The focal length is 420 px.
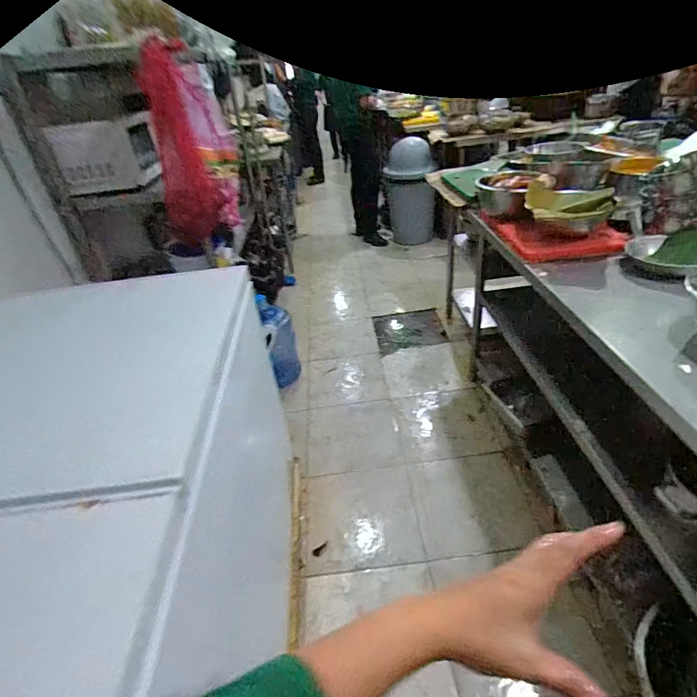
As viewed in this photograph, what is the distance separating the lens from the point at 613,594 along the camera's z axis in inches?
44.36

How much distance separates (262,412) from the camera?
1.253 meters

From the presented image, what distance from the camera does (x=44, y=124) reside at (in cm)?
197.8

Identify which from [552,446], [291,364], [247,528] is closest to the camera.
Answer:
[247,528]

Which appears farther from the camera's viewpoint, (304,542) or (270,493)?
(304,542)

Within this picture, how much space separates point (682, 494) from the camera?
2.805ft

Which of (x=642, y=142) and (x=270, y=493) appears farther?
(x=642, y=142)

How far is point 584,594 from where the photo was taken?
1194 millimetres

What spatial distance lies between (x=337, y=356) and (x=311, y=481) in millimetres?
949

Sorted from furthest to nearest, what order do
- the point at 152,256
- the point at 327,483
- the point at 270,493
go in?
the point at 152,256 > the point at 327,483 > the point at 270,493

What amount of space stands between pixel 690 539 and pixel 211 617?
1.068m

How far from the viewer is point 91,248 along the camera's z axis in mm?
2036

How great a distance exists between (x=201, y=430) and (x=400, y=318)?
7.036 ft

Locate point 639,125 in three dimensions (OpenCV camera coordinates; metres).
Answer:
(1.300, -0.995, 1.898)

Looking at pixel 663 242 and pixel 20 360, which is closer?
pixel 20 360

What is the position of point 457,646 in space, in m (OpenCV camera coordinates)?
(0.076, 0.208, 0.296)

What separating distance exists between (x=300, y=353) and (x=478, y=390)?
40.73 inches

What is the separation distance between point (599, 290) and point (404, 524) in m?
1.021

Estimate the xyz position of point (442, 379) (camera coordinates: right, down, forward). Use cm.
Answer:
(48.7, 16.0, 219.8)

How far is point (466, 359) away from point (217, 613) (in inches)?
62.16

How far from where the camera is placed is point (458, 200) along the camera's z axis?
177.4 centimetres

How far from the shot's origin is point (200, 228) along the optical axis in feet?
5.764

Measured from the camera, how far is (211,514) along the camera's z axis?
3.419 feet
